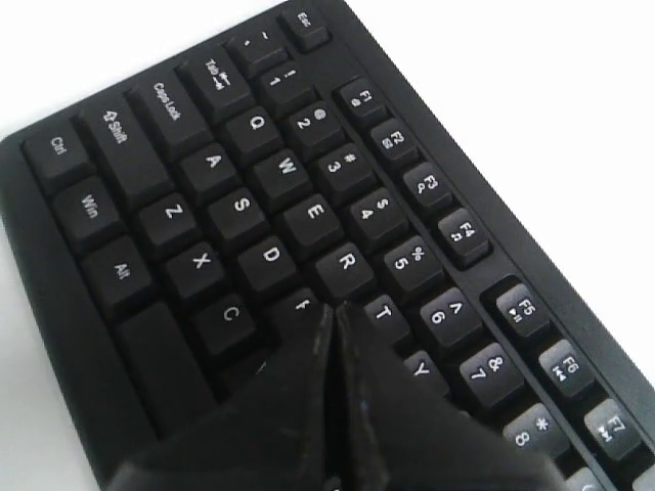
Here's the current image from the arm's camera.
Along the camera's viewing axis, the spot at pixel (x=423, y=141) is 16.8 cm out.
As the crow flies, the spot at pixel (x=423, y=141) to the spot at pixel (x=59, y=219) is 11.8 cm.
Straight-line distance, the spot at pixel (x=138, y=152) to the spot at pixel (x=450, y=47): 13.0 cm.
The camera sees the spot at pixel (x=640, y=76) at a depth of 20.9 cm.
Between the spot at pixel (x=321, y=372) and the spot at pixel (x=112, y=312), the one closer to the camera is the spot at pixel (x=321, y=372).
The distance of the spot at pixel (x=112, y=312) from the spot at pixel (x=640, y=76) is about 21.8 cm.
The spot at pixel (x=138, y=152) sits 16.4 cm from the camera.
